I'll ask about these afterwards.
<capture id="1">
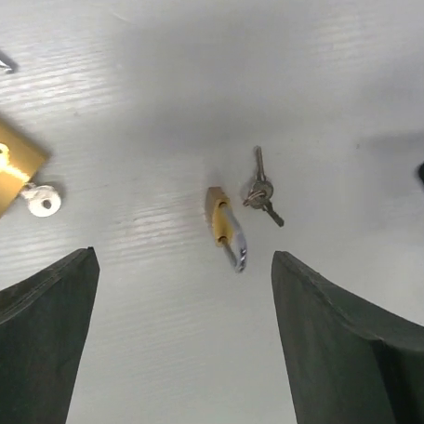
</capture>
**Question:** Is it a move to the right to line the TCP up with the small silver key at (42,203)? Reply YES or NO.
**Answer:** NO

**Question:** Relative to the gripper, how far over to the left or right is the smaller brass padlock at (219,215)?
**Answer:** right 1.7 cm

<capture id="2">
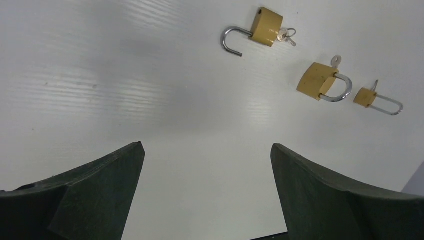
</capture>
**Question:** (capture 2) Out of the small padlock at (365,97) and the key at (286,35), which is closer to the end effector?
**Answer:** the key

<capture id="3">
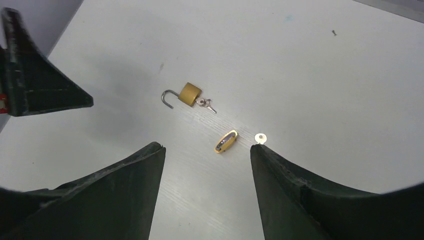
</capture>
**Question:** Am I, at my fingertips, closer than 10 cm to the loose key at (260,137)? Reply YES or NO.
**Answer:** NO

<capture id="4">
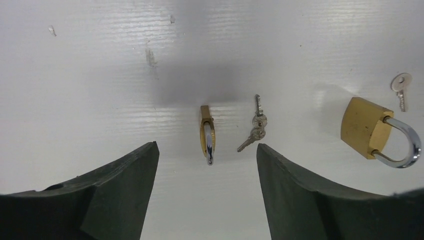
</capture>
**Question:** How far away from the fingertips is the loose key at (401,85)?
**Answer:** ~20.6 cm

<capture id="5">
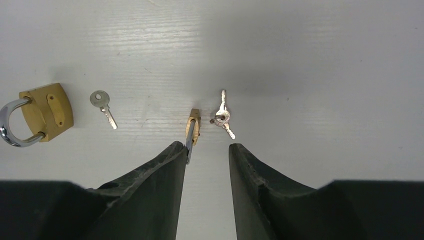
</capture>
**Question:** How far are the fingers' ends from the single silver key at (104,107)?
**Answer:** ~13.7 cm

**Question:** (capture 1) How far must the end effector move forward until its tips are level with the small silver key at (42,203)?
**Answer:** ~6.8 cm

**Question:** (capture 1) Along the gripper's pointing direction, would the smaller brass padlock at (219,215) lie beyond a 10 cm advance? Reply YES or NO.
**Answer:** NO

